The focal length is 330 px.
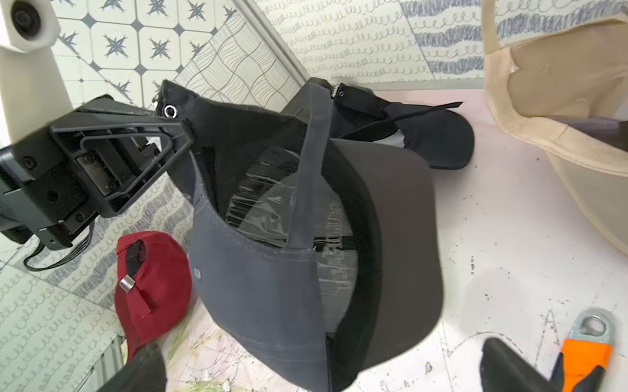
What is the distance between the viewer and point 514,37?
16.92 inches

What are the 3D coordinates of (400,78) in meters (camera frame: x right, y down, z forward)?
(0.177, -0.226, 0.646)

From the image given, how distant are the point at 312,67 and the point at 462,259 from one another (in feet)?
2.019

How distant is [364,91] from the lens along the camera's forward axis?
1.782 ft

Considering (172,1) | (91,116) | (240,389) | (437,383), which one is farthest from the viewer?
(172,1)

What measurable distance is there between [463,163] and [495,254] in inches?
4.60

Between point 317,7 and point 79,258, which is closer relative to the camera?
point 317,7

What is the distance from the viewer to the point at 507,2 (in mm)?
398

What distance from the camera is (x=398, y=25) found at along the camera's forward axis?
539mm

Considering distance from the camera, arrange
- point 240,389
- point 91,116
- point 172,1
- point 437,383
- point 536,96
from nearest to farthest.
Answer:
point 91,116, point 437,383, point 536,96, point 240,389, point 172,1

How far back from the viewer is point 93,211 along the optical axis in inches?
9.03

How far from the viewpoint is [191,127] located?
206mm

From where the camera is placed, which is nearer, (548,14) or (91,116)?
(91,116)

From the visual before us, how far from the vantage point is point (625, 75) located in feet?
1.120

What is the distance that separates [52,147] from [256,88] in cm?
66.8

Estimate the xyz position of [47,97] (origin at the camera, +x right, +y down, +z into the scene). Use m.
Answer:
(-0.170, -0.059, 0.206)

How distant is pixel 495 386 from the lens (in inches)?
3.72

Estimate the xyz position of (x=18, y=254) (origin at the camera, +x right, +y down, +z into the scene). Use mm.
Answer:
(-553, 101, 621)

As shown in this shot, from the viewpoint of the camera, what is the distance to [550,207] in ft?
1.113

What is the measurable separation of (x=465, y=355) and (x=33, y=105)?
0.390 meters

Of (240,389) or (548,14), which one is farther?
(240,389)

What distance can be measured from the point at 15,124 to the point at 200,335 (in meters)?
0.468

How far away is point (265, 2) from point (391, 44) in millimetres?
325
